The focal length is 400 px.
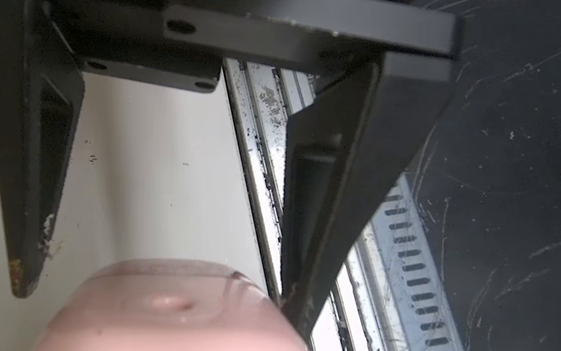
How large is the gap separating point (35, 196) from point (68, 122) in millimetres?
37

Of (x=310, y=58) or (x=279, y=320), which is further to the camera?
(x=310, y=58)

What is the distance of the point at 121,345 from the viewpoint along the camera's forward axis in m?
0.060

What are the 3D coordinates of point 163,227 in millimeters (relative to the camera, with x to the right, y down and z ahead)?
(-102, 42, 335)

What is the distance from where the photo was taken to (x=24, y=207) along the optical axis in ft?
0.325

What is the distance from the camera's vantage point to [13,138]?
0.094 metres

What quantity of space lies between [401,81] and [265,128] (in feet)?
0.929

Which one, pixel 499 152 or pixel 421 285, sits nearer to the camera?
pixel 421 285

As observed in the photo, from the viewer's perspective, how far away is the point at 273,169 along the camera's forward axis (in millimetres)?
372

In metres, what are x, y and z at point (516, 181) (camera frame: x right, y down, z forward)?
(0.188, 0.007, 0.402)

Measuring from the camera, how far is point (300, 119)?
5.75 inches

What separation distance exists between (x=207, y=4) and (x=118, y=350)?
0.218 feet

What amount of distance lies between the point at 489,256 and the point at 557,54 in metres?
0.200

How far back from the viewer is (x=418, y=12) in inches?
4.11

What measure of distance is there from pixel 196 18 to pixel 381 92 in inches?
1.84

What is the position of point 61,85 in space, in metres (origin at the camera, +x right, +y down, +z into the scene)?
(-0.069, -0.027, 0.116)

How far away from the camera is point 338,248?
0.113 meters

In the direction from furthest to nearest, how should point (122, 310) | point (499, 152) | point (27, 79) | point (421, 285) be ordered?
point (499, 152) → point (421, 285) → point (27, 79) → point (122, 310)

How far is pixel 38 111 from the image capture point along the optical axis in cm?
9.8

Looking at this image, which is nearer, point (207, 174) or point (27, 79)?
point (27, 79)

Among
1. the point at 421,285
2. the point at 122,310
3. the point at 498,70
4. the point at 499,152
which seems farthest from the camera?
the point at 498,70

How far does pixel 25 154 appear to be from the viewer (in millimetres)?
96

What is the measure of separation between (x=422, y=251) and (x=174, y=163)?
8.57 inches
